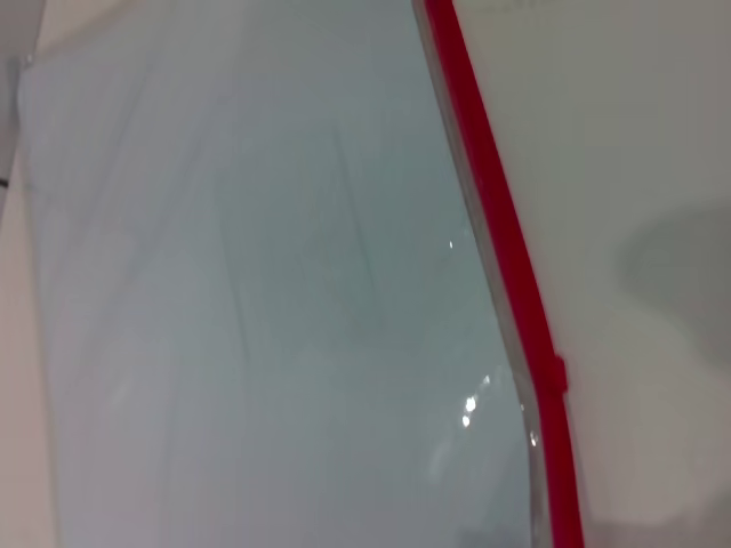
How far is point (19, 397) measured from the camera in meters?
0.331

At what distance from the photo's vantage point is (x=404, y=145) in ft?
0.865

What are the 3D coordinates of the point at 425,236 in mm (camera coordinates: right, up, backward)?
(25, 15, -253)

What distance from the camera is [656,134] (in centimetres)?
22.4

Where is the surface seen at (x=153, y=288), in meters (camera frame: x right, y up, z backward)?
(-0.090, -0.005, -0.306)

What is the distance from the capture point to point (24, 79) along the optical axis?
1.208 ft

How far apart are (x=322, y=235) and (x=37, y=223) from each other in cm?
16.3

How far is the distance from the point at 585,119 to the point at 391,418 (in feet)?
0.401

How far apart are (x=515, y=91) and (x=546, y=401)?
10.9 centimetres

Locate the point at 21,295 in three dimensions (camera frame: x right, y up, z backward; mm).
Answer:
(-164, -9, -343)

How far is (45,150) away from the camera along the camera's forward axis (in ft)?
1.164

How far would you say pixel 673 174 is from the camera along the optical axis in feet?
0.722

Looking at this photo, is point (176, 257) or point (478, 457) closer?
point (478, 457)

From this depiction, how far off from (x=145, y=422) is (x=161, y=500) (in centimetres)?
3.3

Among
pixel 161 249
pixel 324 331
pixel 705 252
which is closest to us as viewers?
pixel 705 252

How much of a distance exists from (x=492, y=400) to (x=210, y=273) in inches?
5.15

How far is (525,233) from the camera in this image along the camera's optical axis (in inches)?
9.35

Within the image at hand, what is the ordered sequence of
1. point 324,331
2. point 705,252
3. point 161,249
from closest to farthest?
point 705,252 → point 324,331 → point 161,249

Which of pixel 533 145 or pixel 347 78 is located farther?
pixel 347 78

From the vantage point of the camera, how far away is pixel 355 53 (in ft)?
0.923

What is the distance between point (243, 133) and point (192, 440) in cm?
13.0

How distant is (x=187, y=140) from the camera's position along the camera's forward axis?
313mm

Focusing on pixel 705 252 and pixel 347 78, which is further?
pixel 347 78
